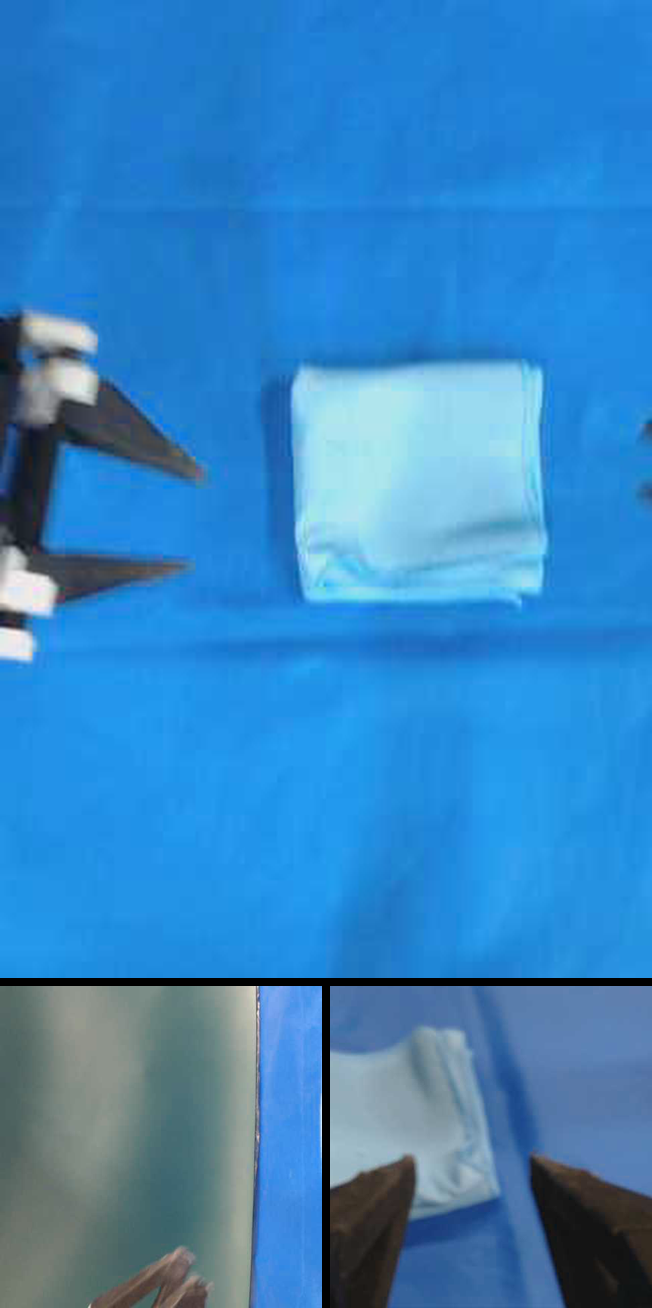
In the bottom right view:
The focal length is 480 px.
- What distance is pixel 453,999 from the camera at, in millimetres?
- 417 millimetres.
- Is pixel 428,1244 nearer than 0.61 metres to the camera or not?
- Yes.
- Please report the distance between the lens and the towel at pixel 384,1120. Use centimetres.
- 34.2 centimetres.
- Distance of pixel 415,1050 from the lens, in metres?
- 0.363 metres.
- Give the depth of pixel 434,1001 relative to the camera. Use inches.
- 16.4 inches.
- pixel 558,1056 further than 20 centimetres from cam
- Yes.
